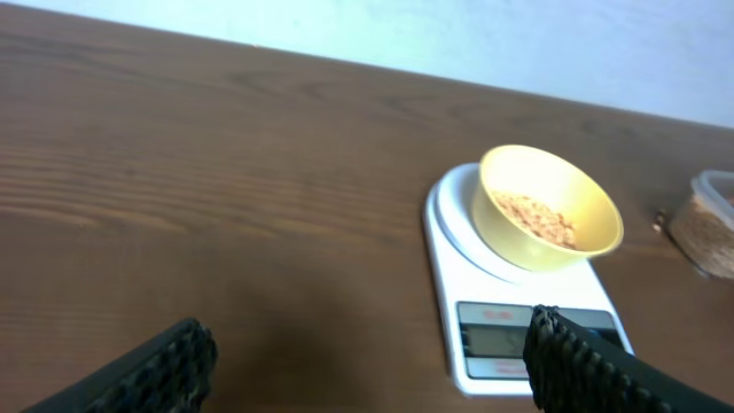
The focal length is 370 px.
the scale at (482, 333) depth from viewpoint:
11 in.
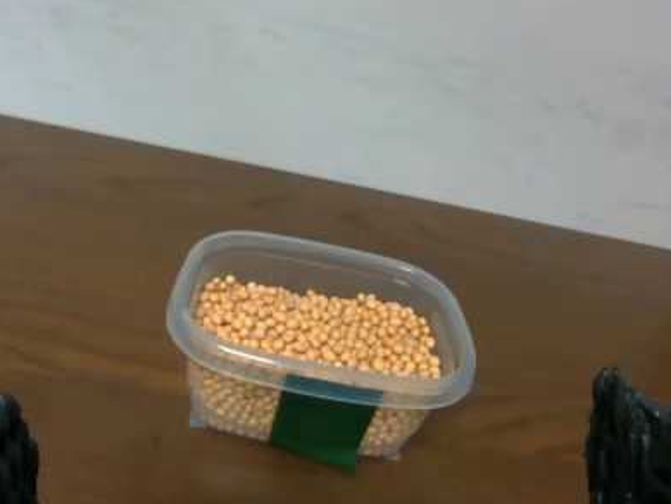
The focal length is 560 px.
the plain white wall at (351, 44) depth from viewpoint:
22 in.
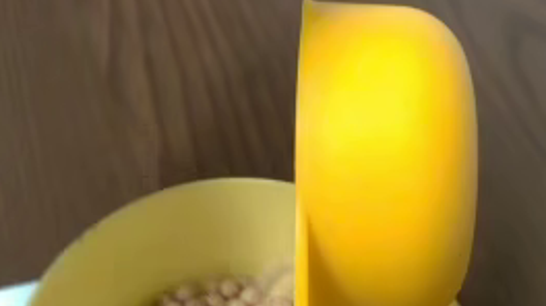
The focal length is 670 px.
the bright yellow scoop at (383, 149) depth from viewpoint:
4 in.
